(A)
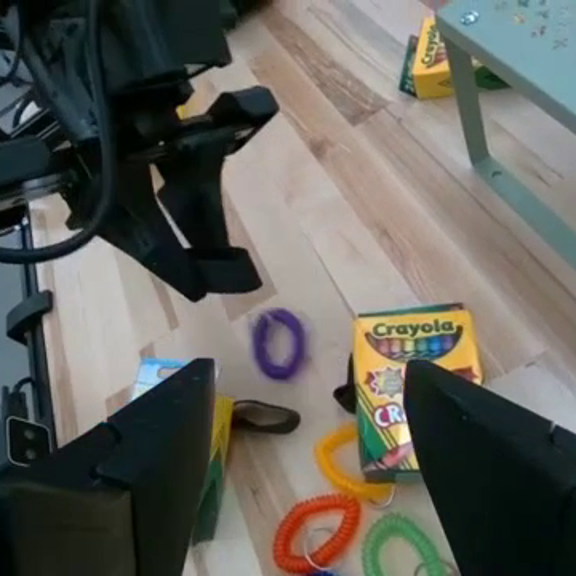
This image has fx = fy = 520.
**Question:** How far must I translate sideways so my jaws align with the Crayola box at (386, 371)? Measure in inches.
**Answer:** 2.5 right

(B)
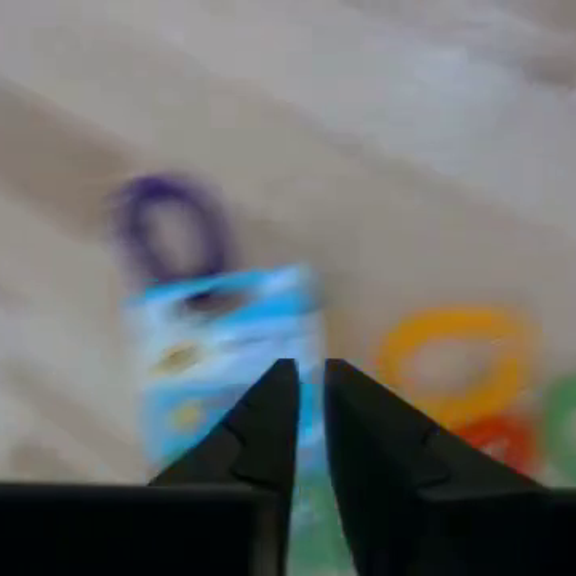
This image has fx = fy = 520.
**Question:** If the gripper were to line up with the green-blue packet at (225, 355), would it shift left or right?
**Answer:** left

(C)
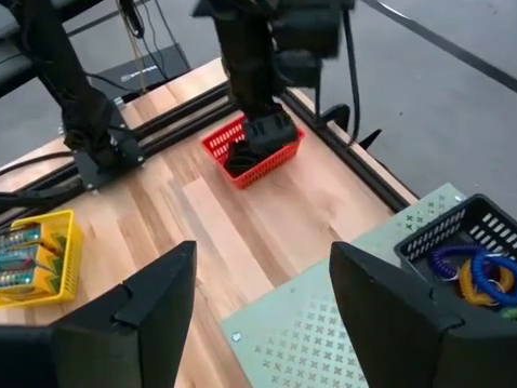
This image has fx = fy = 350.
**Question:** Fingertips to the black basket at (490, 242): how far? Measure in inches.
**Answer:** 14.2

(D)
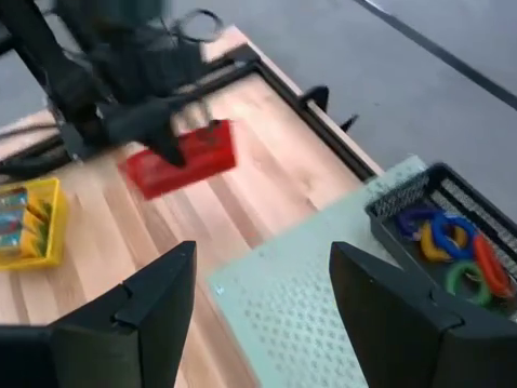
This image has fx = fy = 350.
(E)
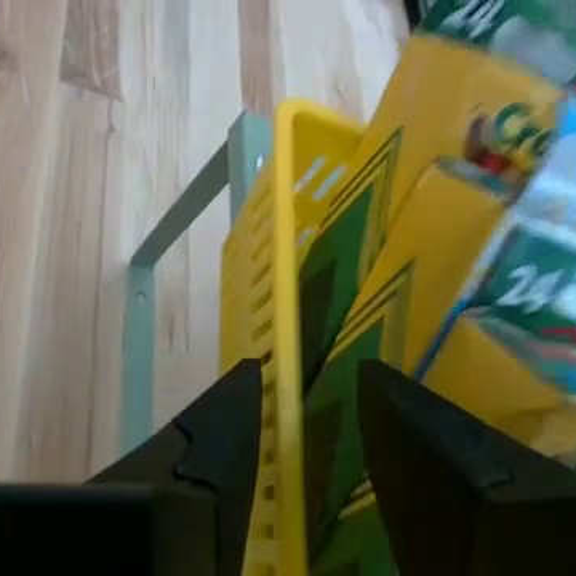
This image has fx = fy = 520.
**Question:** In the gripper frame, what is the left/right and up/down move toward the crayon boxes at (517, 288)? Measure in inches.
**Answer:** 1.5 right / 0.9 up

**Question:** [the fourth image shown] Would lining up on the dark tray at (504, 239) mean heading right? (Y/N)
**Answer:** Y.

